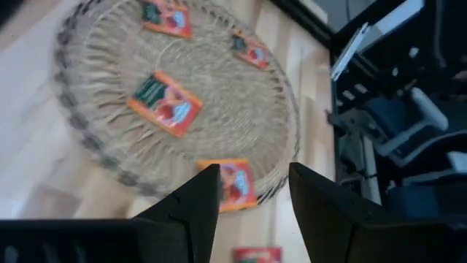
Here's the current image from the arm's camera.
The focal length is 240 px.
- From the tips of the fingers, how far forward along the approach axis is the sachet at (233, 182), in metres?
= 0.172
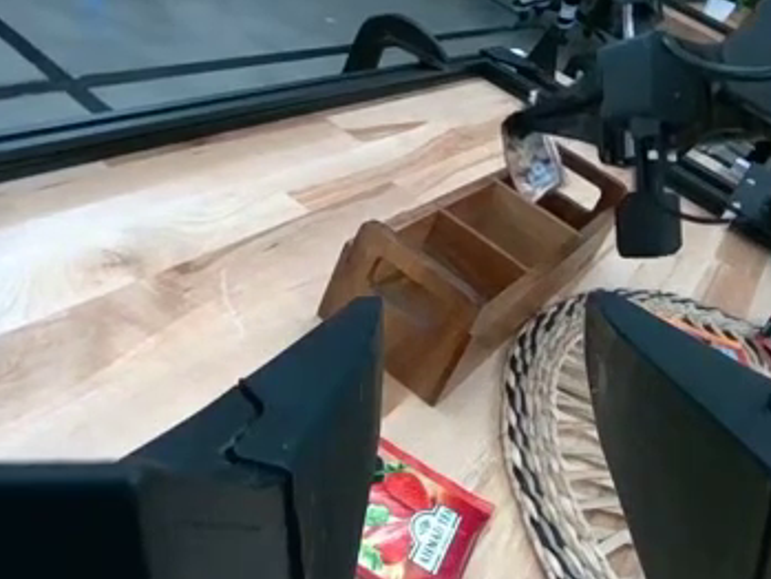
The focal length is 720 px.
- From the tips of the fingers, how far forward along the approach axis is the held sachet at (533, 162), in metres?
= 0.376
